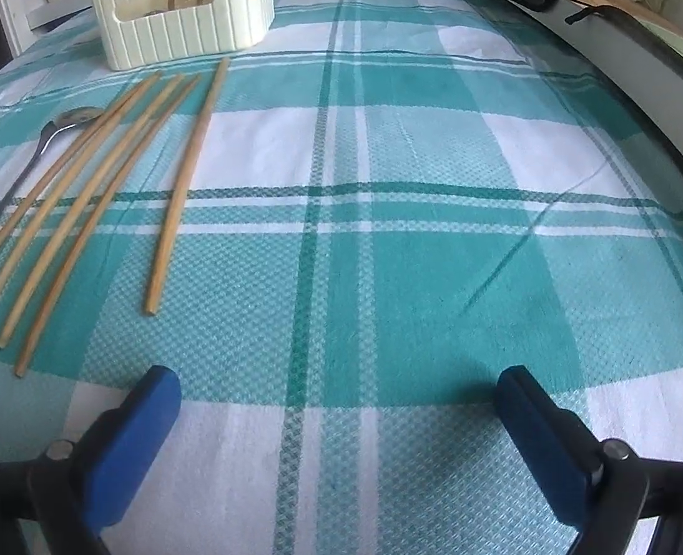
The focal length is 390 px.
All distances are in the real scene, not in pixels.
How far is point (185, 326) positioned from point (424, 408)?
0.276ft

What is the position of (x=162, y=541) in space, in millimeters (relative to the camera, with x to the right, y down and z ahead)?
(-50, 76, 81)

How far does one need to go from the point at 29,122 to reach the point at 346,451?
363mm

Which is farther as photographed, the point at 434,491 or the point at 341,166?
the point at 341,166

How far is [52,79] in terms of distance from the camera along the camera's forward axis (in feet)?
0.970

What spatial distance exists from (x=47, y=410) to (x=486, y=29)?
1.509ft

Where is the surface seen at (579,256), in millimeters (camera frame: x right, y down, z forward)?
(103, -7, 143)

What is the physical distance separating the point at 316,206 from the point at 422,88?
13.3 cm

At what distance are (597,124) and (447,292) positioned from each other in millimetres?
199

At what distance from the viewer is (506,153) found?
186 mm

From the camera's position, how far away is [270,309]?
0.131m

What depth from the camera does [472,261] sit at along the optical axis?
0.143 m

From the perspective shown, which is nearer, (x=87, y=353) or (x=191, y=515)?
(x=191, y=515)

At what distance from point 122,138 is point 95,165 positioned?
1.07 inches

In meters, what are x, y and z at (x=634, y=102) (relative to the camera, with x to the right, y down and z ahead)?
(0.241, -0.138, 0.220)

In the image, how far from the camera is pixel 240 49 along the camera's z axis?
282mm

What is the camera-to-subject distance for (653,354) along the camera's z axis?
11.3cm

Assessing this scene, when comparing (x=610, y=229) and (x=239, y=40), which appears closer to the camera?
(x=610, y=229)

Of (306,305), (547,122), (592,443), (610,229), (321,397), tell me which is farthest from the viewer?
(547,122)

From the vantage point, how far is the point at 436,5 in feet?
1.230

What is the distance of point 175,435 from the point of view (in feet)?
0.334

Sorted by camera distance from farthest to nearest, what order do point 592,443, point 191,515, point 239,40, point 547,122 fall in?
point 239,40 > point 547,122 > point 191,515 > point 592,443

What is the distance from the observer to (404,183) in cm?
16.9
